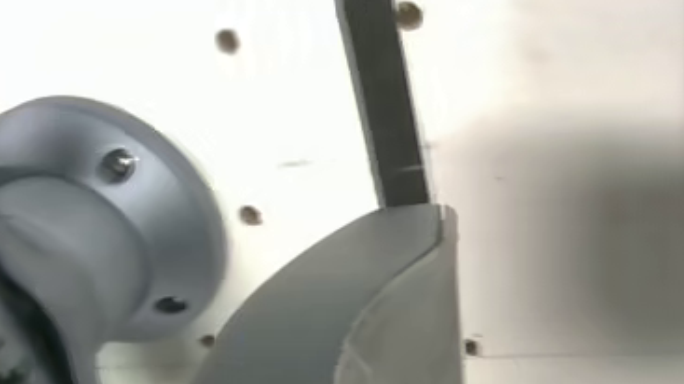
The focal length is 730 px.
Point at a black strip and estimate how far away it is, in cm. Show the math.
Location: (364, 10)
Endpoints: (359, 102), (409, 93)
Span in the image = √((409 − 359)² + (102 − 93)²) = 51 px
Physical span ≈ 1.8 cm
Distance from the camera = focal length × physical span ÷ span in the image = 730 × 1.8 ÷ 51 = 25.8 cm
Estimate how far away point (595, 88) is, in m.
0.242
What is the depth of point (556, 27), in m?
0.233
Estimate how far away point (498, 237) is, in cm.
27.6
